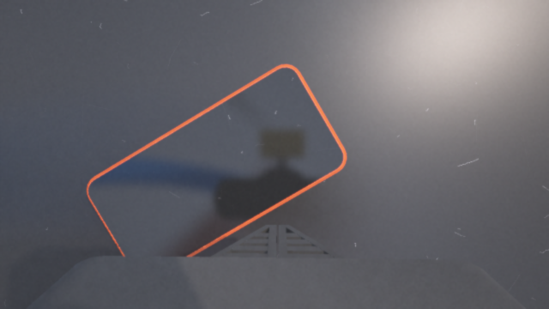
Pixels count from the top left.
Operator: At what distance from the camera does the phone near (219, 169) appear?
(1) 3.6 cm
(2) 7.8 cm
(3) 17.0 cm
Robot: (3)
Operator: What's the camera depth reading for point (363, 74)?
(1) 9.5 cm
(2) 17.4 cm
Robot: (2)
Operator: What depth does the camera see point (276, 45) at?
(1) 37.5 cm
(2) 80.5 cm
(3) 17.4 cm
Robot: (3)
